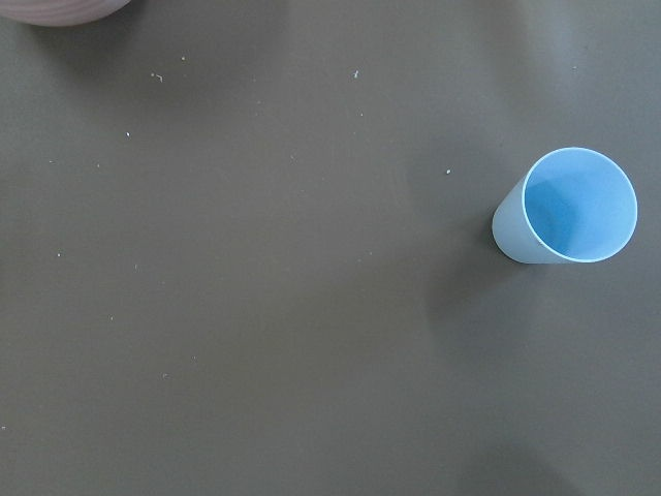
From the blue cup at (x=569, y=207), how far is pixel (x=526, y=248)? Answer: around 0.063 metres
Compute the depth of pixel (x=200, y=468) in camera coordinates. Answer: around 0.351 metres
Give the 3D distance separating pixel (x=163, y=55) and pixel (x=157, y=243). Answer: around 0.162 metres
What is the distance between the camera and the blue cup at (x=569, y=207)? Answer: around 0.373 metres
Is pixel (x=526, y=248) more in the foreground than pixel (x=297, y=78)? Reply YES or NO. Answer: YES
What is the direct line distance between pixel (x=387, y=300) and pixel (x=21, y=431)? Answer: around 0.289 metres
how far away is pixel (x=21, y=431) from the camera in this shot Answer: around 0.351 metres
depth from camera for pixel (x=163, y=55) Answer: around 0.406 metres
